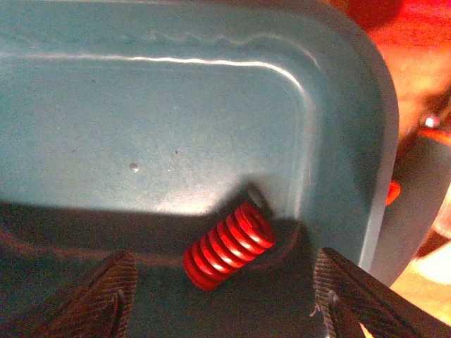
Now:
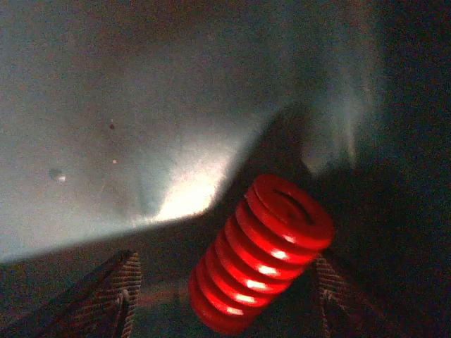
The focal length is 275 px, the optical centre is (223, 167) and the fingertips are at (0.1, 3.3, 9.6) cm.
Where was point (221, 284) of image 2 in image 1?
[208, 256]
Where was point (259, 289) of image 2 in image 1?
[230, 263]
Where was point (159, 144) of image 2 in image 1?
[197, 169]
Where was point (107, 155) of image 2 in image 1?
[167, 166]
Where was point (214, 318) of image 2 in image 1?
[198, 277]
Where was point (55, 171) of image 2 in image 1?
[134, 165]
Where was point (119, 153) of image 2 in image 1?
[173, 167]
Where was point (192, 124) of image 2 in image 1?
[217, 165]
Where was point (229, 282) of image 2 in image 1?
[213, 255]
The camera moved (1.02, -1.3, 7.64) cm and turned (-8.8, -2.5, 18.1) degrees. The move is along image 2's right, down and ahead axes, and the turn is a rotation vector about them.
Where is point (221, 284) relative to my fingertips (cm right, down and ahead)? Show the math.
In image 1: (208, 256)
Lens distortion: small
Without the rotation = (208, 256) rotated by (8.8, 2.5, -18.1) degrees = (241, 210)
Parallax in y = 210 - 284 = -74 px
Pixels from centre = 210 - 167 = 43 px
Depth = (focal length * move down - pixels from centre * move ahead) / parallax = (275 * (-1.3) - 43 * 7.64) / (-74) = (-357.5 - 328.52) / (-74) = -686.02 / (-74) = 9.3 cm
Right of the camera = (x - centre x) * depth / focal length = (221 - 223) * 9.3 / 275 = -0.1 cm
Down from the camera = (y - centre y) * depth / focal length = (284 - 167) * 9.3 / 275 = 4.0 cm
From the fingertips = (right, down, depth) - fingertips = (-0.1, 4.0, 9.3) - (0.1, 3.3, 9.6) = (-0.2, 0.7, -0.3) cm
Would closing now pinch that exact spot? yes
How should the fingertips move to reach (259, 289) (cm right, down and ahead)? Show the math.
In image 1: (230, 263)
Lens distortion: small
Without the rotation = (230, 263) rotated by (8.8, 2.5, -18.1) degrees = (263, 210)
Parallax in y = 210 - 289 = -79 px
Pixels from centre = 210 - 167 = 43 px
Depth = (focal length * move down - pixels from centre * move ahead) / parallax = (275 * (-1.3) - 43 * 7.64) / (-79) = (-357.5 - 328.52) / (-79) = -686.02 / (-79) = 8.7 cm
Right of the camera = (x - centre x) * depth / focal length = (259 - 223) * 8.7 / 275 = 1.1 cm
Down from the camera = (y - centre y) * depth / focal length = (289 - 167) * 8.7 / 275 = 3.9 cm
From the fingertips = (right, down, depth) - fingertips = (1.1, 3.9, 8.7) - (0.1, 3.3, 9.6) = (1.0, 0.6, -0.9) cm
Would closing now pinch that exact spot? yes
